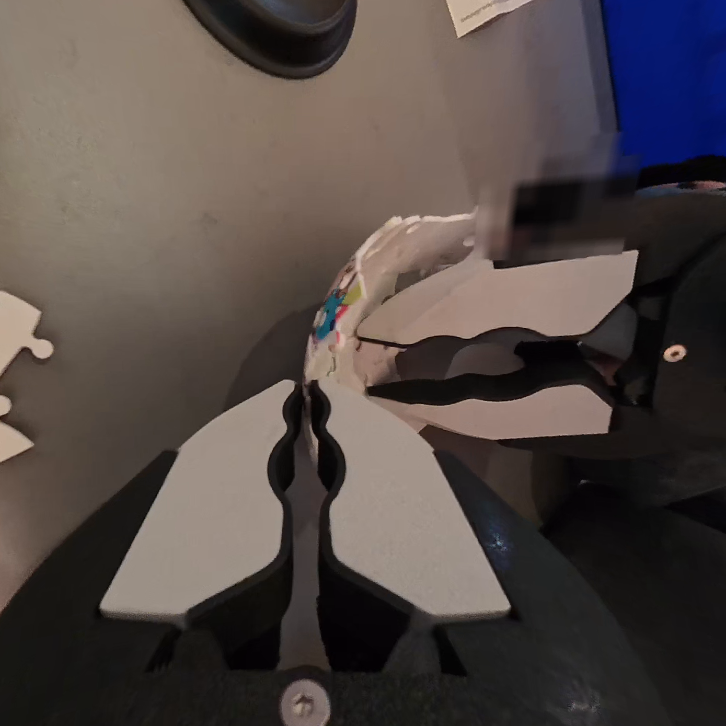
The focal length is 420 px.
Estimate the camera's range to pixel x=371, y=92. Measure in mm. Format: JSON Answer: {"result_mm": 212}
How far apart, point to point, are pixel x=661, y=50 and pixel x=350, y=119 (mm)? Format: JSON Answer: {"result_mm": 267}
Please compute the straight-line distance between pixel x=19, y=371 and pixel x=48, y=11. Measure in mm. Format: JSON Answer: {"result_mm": 106}
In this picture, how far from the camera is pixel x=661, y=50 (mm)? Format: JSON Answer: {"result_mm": 343}
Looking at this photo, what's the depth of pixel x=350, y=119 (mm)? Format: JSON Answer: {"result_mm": 204}
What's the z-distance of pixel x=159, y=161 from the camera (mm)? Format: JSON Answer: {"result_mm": 146}
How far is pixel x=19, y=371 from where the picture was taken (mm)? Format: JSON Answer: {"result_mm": 115}
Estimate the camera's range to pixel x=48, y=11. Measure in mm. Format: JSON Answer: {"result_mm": 127}
